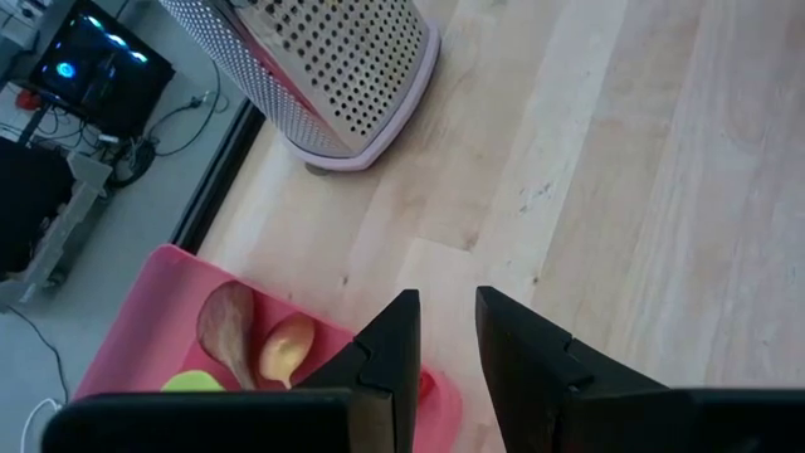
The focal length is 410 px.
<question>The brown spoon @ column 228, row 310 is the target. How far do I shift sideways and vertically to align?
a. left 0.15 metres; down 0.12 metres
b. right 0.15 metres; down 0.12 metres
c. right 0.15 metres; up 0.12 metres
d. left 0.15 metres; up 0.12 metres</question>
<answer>a</answer>
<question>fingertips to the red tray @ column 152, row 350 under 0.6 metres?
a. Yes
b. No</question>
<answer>a</answer>
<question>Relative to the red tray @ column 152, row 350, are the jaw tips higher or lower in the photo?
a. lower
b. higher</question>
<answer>b</answer>
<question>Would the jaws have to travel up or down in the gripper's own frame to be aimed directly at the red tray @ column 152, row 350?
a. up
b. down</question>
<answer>b</answer>
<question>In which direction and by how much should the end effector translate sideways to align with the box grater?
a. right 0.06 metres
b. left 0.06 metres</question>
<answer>b</answer>
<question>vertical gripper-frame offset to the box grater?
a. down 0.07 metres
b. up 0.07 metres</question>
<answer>b</answer>
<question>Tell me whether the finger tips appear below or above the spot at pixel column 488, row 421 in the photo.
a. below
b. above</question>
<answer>b</answer>
